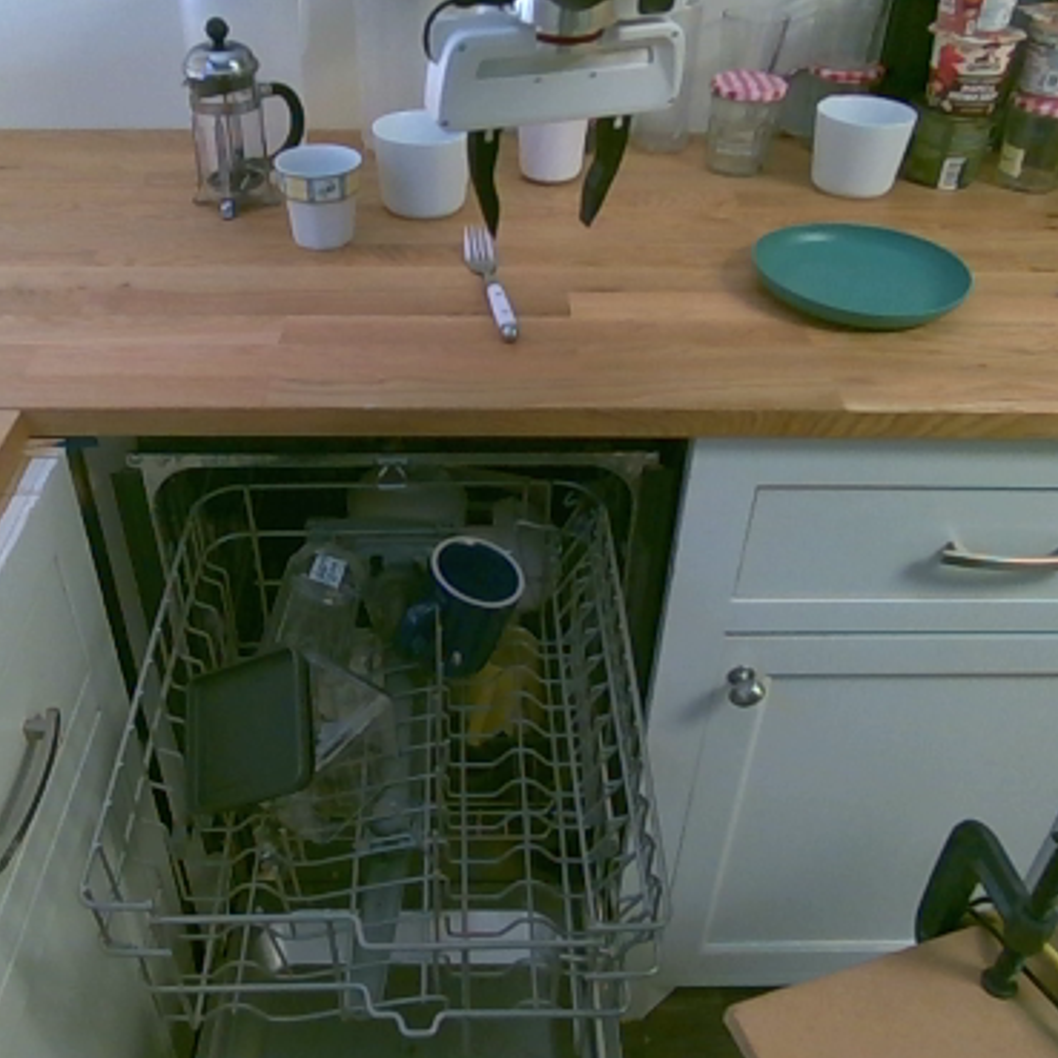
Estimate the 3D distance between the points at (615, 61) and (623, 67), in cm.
0.9
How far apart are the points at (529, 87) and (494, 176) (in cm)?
7.5
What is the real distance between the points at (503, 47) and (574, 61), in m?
0.061
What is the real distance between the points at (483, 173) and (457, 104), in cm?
6.9
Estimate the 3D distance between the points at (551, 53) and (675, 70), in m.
0.103
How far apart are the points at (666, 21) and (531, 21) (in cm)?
10.7
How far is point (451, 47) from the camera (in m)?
0.813
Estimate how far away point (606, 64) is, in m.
0.857
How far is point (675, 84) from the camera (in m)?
0.883
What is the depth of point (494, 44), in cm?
82.0
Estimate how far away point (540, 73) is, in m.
0.846
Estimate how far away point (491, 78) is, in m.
0.838
